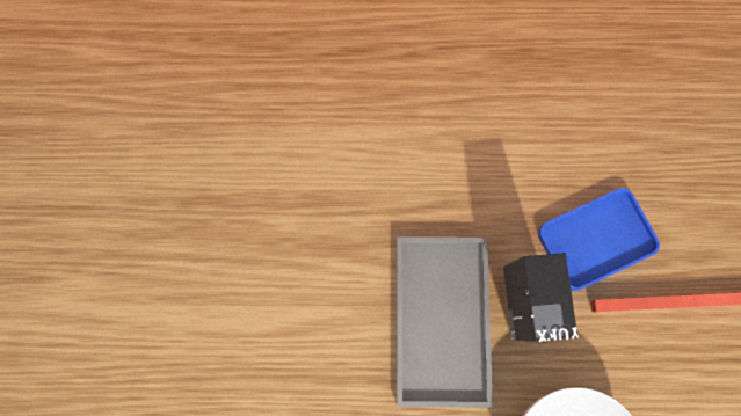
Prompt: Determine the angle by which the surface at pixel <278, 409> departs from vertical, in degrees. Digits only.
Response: 90

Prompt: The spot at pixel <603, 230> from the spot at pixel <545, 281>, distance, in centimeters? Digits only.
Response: 15.3

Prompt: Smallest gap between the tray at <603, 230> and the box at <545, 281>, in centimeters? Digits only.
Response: 1.3

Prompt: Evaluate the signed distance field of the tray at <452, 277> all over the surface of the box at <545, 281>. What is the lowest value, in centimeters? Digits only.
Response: 1.9

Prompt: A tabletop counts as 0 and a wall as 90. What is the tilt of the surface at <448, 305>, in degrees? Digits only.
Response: 0

